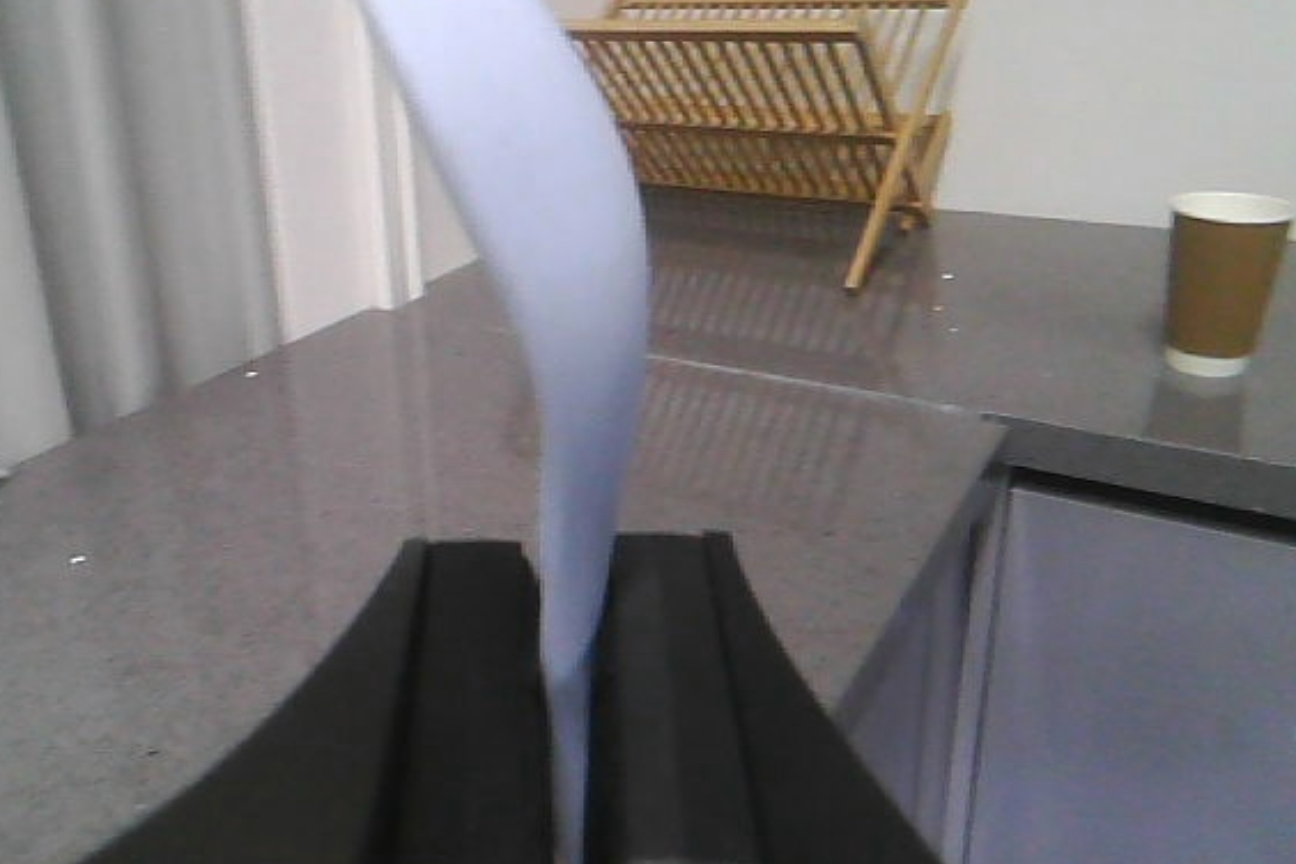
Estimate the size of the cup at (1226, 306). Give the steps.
Real span ≈ 14.6 cm
Opposite edges: (1222, 375), (1233, 194)
Apparent span = √((1233 − 1222)² + (375 − 194)²) = 181 px
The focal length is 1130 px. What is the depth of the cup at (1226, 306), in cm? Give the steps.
Distance = focal length × real span ÷ apparent span = 1130 × 14.6 ÷ 181 = 91.1 cm
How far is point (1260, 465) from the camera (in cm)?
78.2
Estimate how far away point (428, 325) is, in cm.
113.1
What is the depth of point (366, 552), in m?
0.73
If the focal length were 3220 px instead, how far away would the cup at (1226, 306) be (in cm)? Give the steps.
Distance = focal length × real span ÷ apparent span = 3220 × 14.6 ÷ 181 = 259.7 cm
